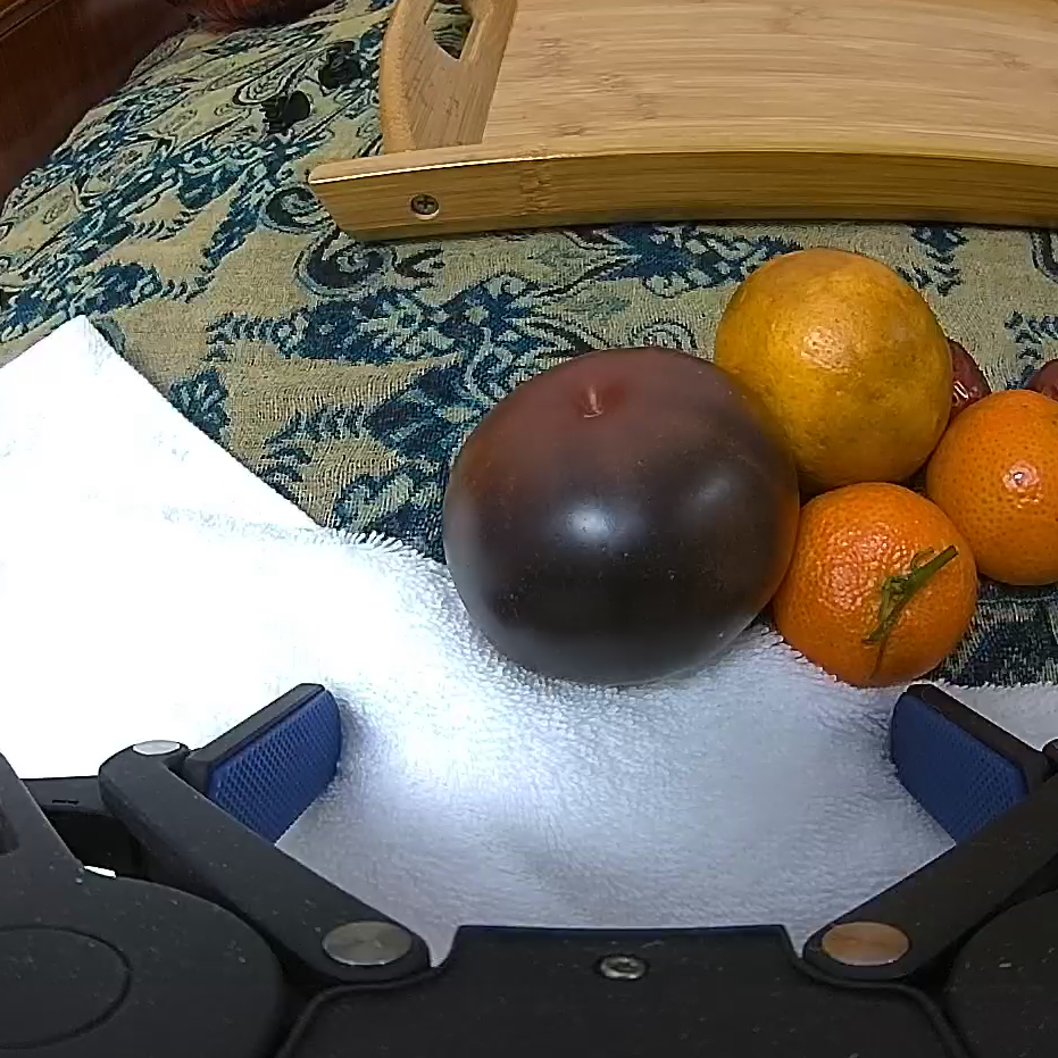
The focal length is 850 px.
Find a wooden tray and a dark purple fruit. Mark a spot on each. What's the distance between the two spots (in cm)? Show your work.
Wooden tray: pixel (627, 76), depth ≈ 29.0 cm
Dark purple fruit: pixel (622, 507), depth ≈ 13.4 cm
Offset in the image plane ≈ 15.7 cm
Depth offset = 29.0 - 13.4 = 15.6 cm
Distance = √(offset in the image plane² + depth offset²) = √(15.7² + 15.6²) = 22.1 cm
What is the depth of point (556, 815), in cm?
13.7
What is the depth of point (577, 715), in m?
0.15
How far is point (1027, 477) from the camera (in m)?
0.15
